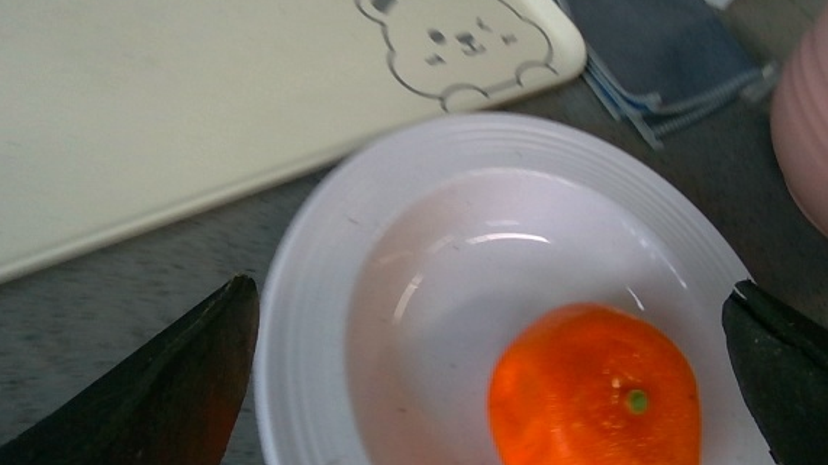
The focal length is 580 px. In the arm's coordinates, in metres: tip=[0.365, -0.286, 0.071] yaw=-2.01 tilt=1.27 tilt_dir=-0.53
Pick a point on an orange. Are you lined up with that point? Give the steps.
Orange: at (590, 397)
Spot straight below the gripper: (354, 464)
Offset right in the picture: about 0.066 m
Offset up in the picture: about 0.017 m
Picture right, in the arm's axes = (cos(yaw), sin(yaw)) = (cos(-2.01), sin(-2.01)) = (-0.425, -0.905)
Picture up, in the arm's axes = (-sin(yaw), cos(yaw)) = (0.905, -0.425)
Move = offset right * picture right + offset up * picture up = 0.066 * (-0.425, -0.905) + 0.017 * (0.905, -0.425) = (-0.013, -0.067) m
Target = tip + move = (0.365, -0.286) + (-0.013, -0.067) = (0.352, -0.353) m
Length of the move = sqrt((-0.013)^2 + (-0.067)^2) = 0.068 m
Lined up (within 0.02 m)? 0.068 >= 0.02, so no
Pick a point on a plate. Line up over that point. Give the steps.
Plate: at (466, 225)
Spot straight below the gripper: (354, 464)
Offset right in the picture: about 0.042 m
Offset up in the picture: about 0.106 m
Picture right, in the arm's axes = (cos(yaw), sin(yaw)) = (cos(-2.01), sin(-2.01)) = (-0.425, -0.905)
Picture up, in the arm's axes = (-sin(yaw), cos(yaw)) = (0.905, -0.425)
Move = offset right * picture right + offset up * picture up = 0.042 * (-0.425, -0.905) + 0.106 * (0.905, -0.425) = (0.078, -0.083) m
Target = tip + move = (0.365, -0.286) + (0.078, -0.083) = (0.443, -0.369) m
Length of the move = sqrt(0.078^2 + (-0.083)^2) = 0.114 m
Lined up already (within 0.02 m)? 0.114 >= 0.02, so no
